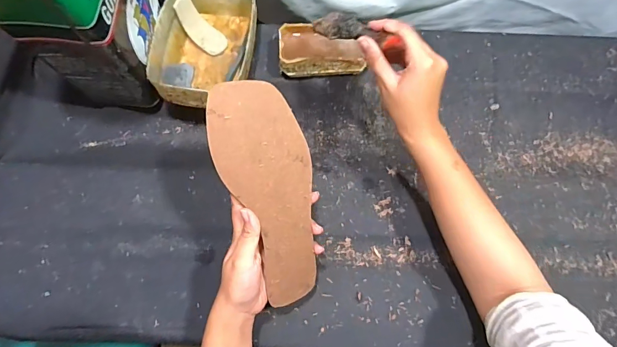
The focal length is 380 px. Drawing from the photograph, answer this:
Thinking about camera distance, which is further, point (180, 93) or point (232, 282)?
point (180, 93)

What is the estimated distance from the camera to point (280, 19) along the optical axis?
1045 mm

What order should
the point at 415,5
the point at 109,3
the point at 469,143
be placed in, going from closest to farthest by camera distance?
the point at 109,3
the point at 469,143
the point at 415,5

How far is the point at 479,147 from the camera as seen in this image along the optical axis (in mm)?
555

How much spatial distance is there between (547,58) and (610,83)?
10.0 centimetres

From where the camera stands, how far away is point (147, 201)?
0.503 m

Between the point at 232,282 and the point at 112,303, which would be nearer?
the point at 232,282

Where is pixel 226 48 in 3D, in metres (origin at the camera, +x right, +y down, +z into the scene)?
(-0.122, -0.188, 0.565)

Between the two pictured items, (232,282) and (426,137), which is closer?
(232,282)

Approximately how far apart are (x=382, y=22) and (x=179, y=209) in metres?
0.339

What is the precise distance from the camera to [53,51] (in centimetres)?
41.7

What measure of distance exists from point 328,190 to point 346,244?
0.075 m

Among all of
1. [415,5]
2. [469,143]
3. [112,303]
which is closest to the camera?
[112,303]

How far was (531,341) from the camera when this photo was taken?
12.44 inches

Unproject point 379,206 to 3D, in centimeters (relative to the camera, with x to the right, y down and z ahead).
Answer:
(9.5, 4.4, 50.2)

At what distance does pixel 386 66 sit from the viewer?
38.3cm

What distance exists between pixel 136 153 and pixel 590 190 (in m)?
0.633

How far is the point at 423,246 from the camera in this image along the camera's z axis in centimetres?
49.6

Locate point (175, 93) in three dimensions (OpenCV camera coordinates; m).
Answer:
(-0.169, -0.102, 0.478)

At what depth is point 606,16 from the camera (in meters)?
0.782

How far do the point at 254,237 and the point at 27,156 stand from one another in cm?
39.3

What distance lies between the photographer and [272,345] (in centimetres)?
45.5

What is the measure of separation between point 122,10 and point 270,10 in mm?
666
